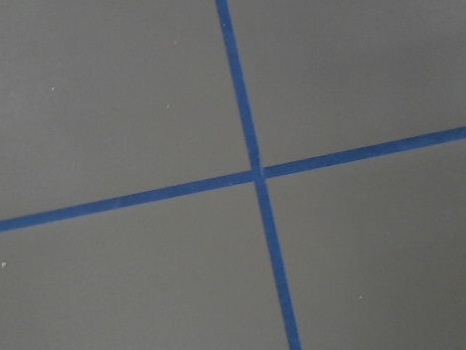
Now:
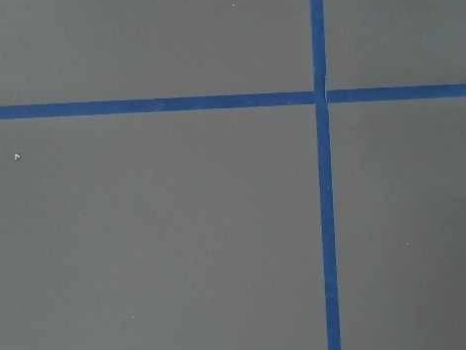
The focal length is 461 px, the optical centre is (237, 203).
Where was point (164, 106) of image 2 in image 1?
[122, 203]
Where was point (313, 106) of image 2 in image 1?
[252, 184]
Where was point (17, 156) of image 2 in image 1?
[4, 264]
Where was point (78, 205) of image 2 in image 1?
[60, 300]
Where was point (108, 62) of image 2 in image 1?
[70, 172]
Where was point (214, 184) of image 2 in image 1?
[174, 266]
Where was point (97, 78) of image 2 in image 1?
[63, 187]
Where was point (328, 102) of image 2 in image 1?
[265, 178]
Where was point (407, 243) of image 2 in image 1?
[359, 296]
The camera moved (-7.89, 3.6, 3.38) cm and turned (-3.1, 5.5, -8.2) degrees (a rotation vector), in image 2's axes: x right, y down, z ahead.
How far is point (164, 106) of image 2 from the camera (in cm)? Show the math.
Match in image 1: (122, 203)
Lens distortion: small
Corrected for the turn = (122, 203) rotated by (3.1, -5.5, 8.2) degrees = (77, 158)
Shift in x = 77 − 164 = -87 px
Pixels from centre = 77 − 237 = -160 px
Depth = (focal length × move right − pixels from centre × move ahead) / shift = (461 × (-7.89) − (-160) × 3.38) / (-87) = (-3637.29 − (-540.8)) / (-87) = -3096.49 / (-87) = 35.6 cm
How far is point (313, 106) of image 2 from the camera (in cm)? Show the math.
Match in image 1: (252, 184)
Lens distortion: small
Corrected for the turn = (252, 184) rotated by (3.1, -5.5, 8.2) degrees = (212, 158)
Shift in x = 212 − 313 = -101 px
Pixels from centre = 212 − 237 = -25 px
Depth = (focal length × move right − pixels from centre × move ahead) / shift = (461 × (-7.89) − (-25) × 3.38) / (-101) = (-3637.29 − (-84.5)) / (-101) = -3552.79 / (-101) = 35.2 cm
